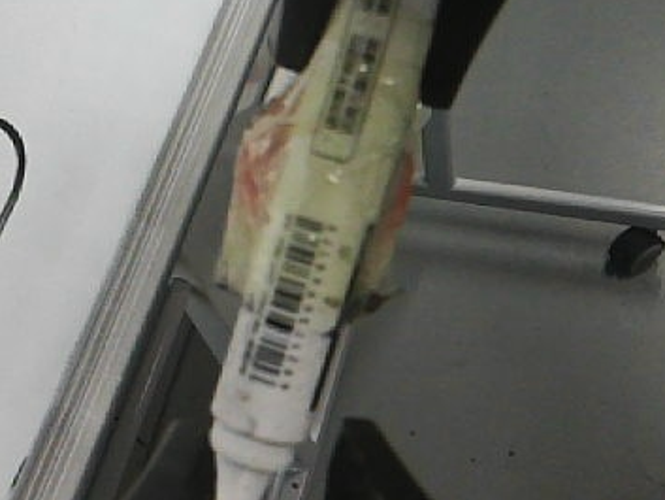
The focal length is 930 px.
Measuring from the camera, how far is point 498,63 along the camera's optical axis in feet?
4.585

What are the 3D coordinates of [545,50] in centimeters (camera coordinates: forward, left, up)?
(139.8, -31.4, 29.7)

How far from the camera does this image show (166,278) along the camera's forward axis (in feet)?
1.053

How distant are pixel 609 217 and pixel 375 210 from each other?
44.60 inches

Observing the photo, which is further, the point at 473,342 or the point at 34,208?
the point at 473,342

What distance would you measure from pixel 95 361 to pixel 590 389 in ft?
3.081

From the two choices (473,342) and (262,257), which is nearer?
(262,257)

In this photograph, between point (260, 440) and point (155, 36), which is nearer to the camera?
point (260, 440)

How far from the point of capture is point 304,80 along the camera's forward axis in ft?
0.351

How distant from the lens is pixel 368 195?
3.99 inches

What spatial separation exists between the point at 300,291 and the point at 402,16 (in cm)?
4.1

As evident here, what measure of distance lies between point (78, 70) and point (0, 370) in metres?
0.104

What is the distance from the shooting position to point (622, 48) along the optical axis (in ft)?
4.539

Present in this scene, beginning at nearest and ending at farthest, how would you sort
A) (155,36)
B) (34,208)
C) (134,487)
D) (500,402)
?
(134,487) < (34,208) < (155,36) < (500,402)

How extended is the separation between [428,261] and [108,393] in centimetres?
97.9

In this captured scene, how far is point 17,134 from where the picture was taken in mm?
290

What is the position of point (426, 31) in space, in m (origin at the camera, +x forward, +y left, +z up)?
(0.120, -0.012, 0.028)

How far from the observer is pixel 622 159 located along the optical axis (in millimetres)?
1292

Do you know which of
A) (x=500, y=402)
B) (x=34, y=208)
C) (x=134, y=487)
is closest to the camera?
(x=134, y=487)

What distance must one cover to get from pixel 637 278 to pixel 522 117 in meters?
0.285

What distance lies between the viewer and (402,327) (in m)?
1.209

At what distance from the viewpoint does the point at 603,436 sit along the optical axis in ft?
3.645

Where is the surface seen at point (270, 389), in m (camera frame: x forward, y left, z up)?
(0.101, 0.007, -0.015)
